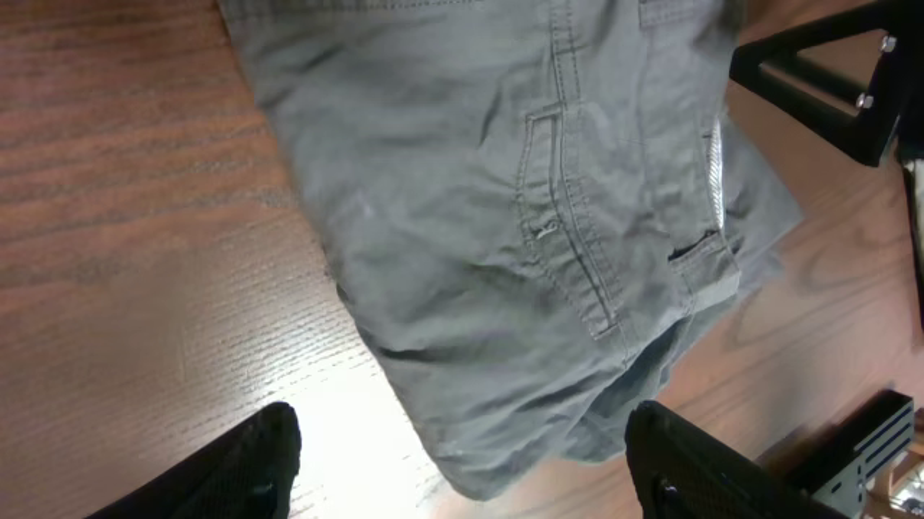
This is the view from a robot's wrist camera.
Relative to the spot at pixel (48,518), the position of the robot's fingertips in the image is higher.
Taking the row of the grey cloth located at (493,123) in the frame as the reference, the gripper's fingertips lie below it.
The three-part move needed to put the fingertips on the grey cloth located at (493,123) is 0.015 m to the right, 0.030 m up and 0.175 m forward.
